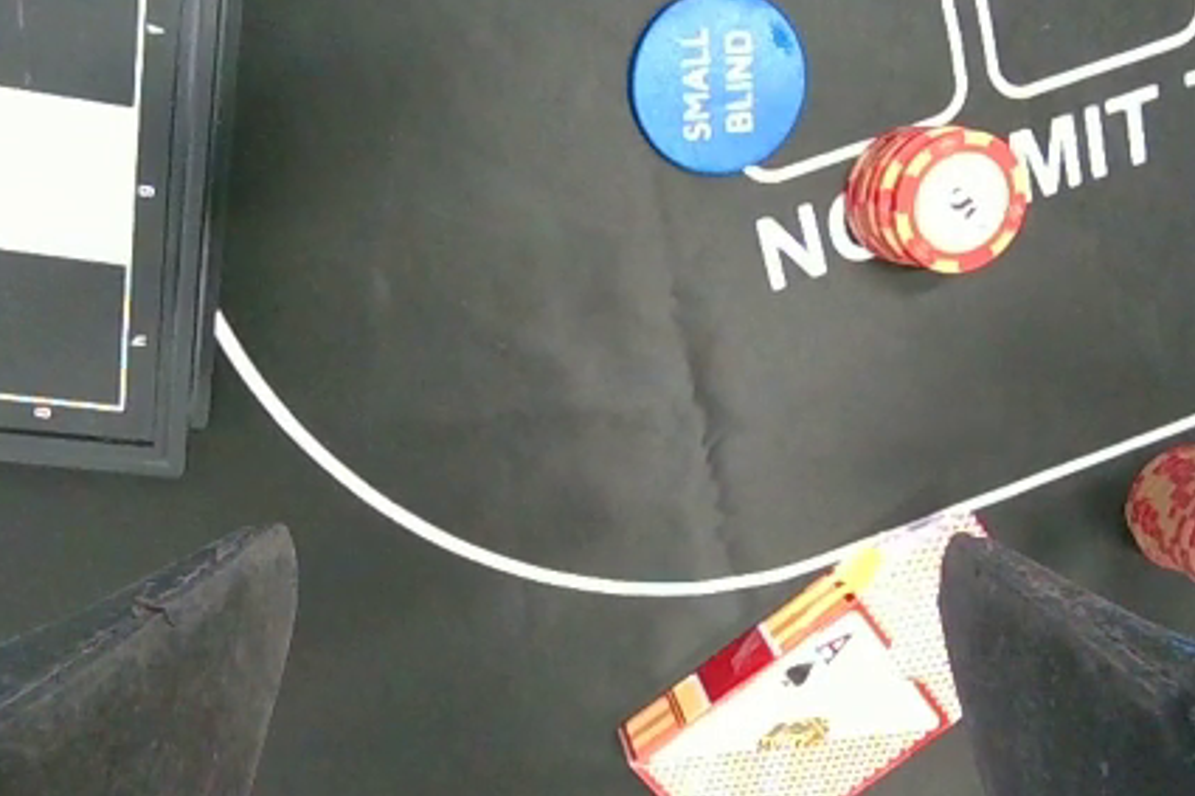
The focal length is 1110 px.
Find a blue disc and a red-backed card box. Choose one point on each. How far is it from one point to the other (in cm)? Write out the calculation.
Blue disc: at (721, 60), depth ~ 29.9 cm
Red-backed card box: at (833, 693), depth ~ 35.7 cm
Gap in the image plane ~ 19.1 cm
Depth gap = 35.7 - 29.9 = 5.8 cm
Total distance = sqrt(gap in the image plane**2 + depth gap**2) = sqrt(19.1**2 + 5.8**2) = 20.0 cm
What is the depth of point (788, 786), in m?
0.37
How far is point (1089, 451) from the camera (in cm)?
37.1
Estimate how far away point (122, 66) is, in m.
0.24
